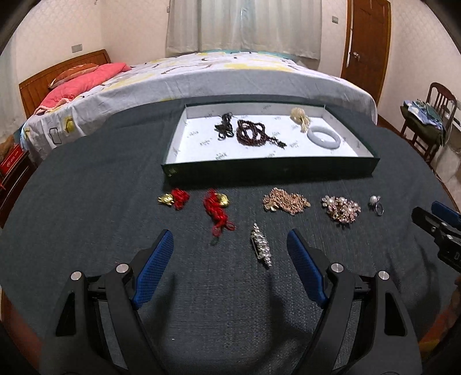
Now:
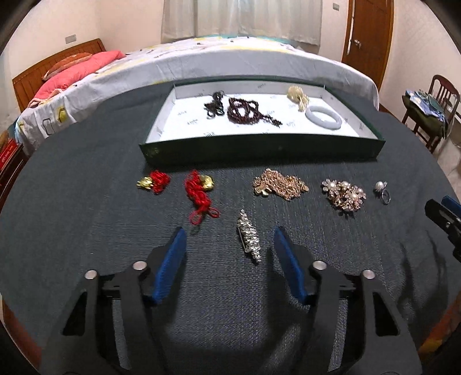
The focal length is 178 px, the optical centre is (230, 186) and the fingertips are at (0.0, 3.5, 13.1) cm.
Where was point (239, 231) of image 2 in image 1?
[252, 241]
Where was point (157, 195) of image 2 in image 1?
[178, 210]
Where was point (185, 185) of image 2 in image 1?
[203, 202]
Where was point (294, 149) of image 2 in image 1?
[297, 170]
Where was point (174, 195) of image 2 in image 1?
[193, 210]
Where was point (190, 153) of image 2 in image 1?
[207, 174]
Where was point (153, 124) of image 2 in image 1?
[170, 145]
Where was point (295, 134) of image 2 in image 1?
[298, 157]
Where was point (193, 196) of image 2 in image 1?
[212, 212]
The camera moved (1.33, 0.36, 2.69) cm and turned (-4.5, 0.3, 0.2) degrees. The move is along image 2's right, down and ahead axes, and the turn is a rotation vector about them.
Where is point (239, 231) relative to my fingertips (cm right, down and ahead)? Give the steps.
In image 1: (252, 241)
Lens distortion: small
Without the rotation = (252, 241) rotated by (4.5, -0.3, -0.2) degrees = (251, 226)
Shift in x = 251 - 239 = 12 px
Pixels from centre = 251 - 230 = 21 px
Depth = (focal length * move right - pixels from centre * move ahead) / shift = (178 * 1.33 - 21 * 2.69) / 12 = (236.74 - 56.49) / 12 = 180.25 / 12 = 15.0 cm
Right of the camera = (x - centre x) * depth / focal length = (239 - 230) * 15.0 / 178 = 0.8 cm
Down from the camera = (y - centre y) * depth / focal length = (231 - 186) * 15.0 / 178 = 3.8 cm
From the fingertips = (right, down, depth) - fingertips = (0.8, 3.8, 15.0) - (0.0, 3.5, 13.1) = (0.8, 0.3, 1.9) cm
Between the fingers? no
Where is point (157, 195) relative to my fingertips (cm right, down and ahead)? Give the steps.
In image 1: (178, 210)
Lens distortion: too large to triangulate
Estimated depth: about 16.9 cm
Right of the camera: about -7.5 cm
Down from the camera: about 0.9 cm
From the fingertips = (right, down, depth) - fingertips = (-7.5, 0.9, 16.9) - (0.0, 3.5, 13.1) = (-7.5, -2.6, 3.8) cm
Between the fingers? no
